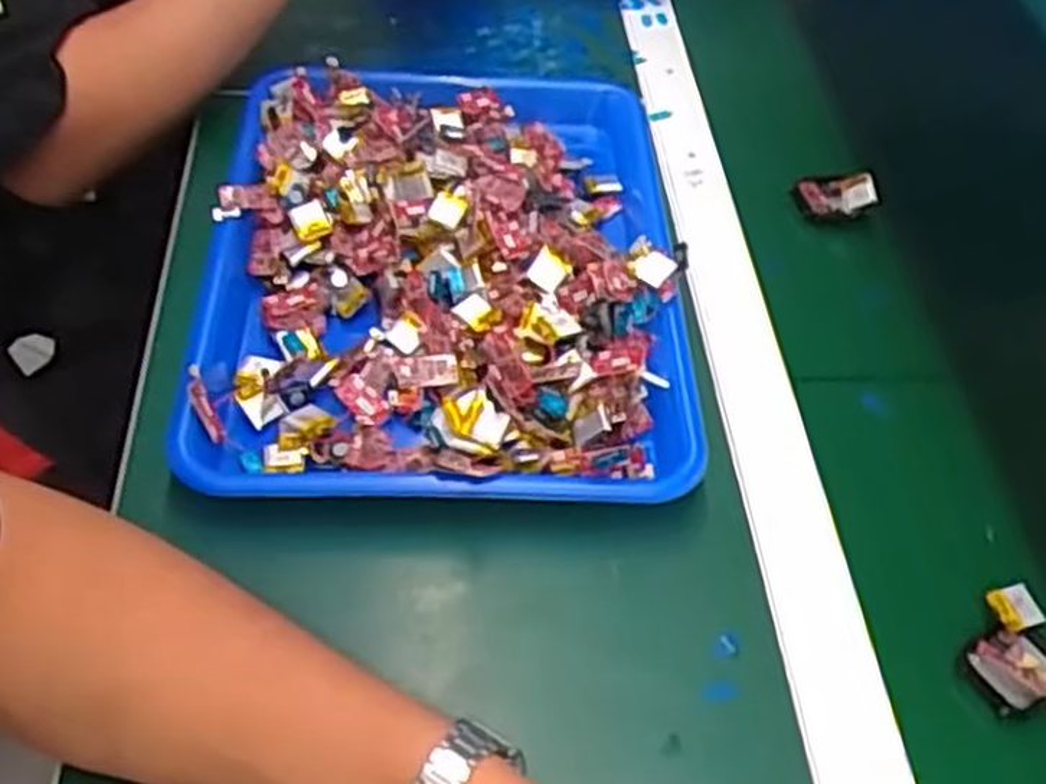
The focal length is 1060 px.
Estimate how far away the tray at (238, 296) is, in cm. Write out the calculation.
Edge pixels: (172, 406), (702, 409)
Physical size ≈ 29.3 cm
Size in pixels = sqrt((702 - 172)^2 + (409 - 406)^2) = 530 px
Distance = focal length * physical size / size in pixels = 1060 * 29.3 / 530 = 58.6 cm
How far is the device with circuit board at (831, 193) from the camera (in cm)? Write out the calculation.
Edge pixels: (795, 200), (877, 191)
Physical size ≈ 5.3 cm
Size in pixels = sqrt((877 - 795)^2 + (200 - 191)^2) = 82 px
Distance = focal length * physical size / size in pixels = 1060 * 5.3 / 82 = 68.5 cm
